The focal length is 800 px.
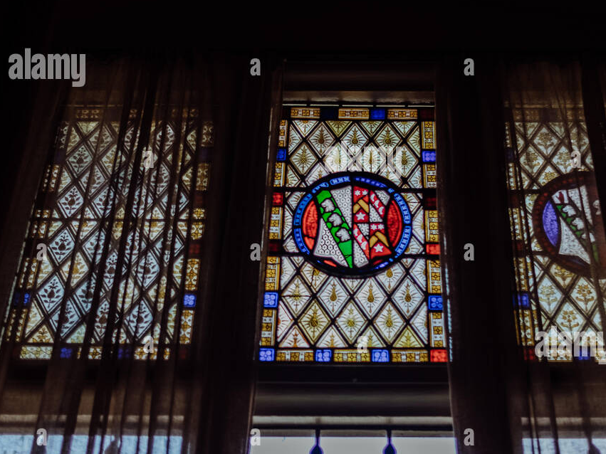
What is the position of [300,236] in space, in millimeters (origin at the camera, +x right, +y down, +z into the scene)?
(-10, 47, 3986)

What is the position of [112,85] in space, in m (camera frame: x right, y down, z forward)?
(-0.97, -0.72, 4.14)

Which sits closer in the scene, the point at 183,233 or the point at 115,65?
the point at 183,233

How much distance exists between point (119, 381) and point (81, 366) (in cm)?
16

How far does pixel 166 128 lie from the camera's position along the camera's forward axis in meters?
3.90

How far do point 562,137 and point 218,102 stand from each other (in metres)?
1.71

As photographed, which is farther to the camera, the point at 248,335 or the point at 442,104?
the point at 442,104

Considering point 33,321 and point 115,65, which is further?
point 115,65

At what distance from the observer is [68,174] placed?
388 cm

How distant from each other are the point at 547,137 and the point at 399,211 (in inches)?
32.3

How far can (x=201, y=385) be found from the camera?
3.16 metres

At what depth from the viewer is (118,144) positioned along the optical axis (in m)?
3.84

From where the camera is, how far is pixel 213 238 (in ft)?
11.8

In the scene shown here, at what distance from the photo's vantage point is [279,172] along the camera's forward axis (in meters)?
4.18

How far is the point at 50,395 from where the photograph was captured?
3136mm

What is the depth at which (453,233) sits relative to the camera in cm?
354

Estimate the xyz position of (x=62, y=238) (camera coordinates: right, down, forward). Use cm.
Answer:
(-108, 5, 370)

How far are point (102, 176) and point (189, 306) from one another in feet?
2.76

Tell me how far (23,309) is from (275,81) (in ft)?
5.38

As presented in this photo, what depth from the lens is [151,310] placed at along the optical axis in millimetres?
3360

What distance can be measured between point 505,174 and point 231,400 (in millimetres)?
1608
